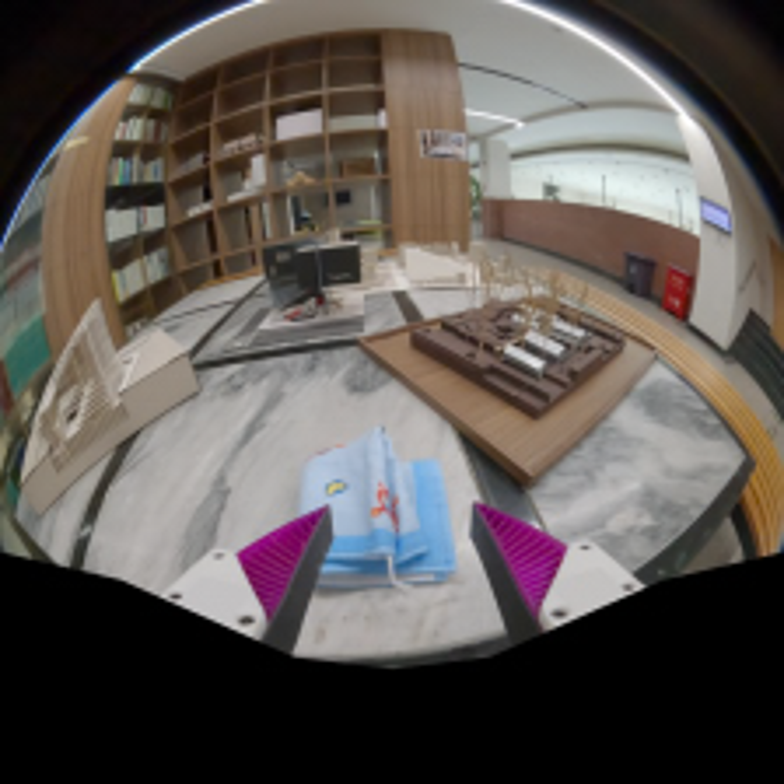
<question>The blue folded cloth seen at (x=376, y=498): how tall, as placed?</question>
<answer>0.068 m</answer>
